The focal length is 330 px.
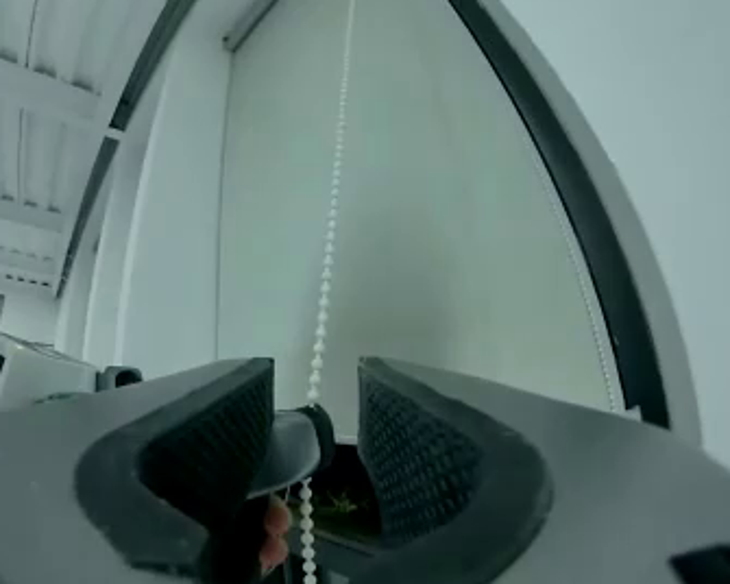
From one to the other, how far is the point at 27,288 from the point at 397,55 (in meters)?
7.185

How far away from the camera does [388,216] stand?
0.476 m

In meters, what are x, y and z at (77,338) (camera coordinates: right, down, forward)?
(-2.608, 0.597, 2.472)

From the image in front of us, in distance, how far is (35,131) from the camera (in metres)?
1.462

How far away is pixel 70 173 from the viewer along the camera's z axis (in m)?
1.990

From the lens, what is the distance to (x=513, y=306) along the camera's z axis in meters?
0.359

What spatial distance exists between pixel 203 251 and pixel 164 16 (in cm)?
116.8

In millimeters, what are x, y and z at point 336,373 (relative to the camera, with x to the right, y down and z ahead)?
(-41, 123, 505)

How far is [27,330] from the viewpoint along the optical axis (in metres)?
4.215

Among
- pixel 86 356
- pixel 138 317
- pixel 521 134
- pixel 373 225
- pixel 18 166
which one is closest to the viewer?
pixel 521 134

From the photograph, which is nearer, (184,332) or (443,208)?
(443,208)

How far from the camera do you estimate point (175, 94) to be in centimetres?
80.8

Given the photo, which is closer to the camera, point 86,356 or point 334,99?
point 334,99

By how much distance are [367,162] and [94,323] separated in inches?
60.62

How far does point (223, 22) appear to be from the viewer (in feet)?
3.094

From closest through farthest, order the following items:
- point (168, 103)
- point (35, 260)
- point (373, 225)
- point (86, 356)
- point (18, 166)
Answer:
point (373, 225), point (168, 103), point (86, 356), point (18, 166), point (35, 260)

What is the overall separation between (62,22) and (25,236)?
3.419 m

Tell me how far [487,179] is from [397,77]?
10.40 inches

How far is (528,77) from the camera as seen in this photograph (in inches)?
13.89

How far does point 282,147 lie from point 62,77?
1852mm

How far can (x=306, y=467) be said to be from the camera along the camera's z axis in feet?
0.373

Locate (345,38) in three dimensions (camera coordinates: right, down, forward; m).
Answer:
(-0.029, -0.554, 0.587)
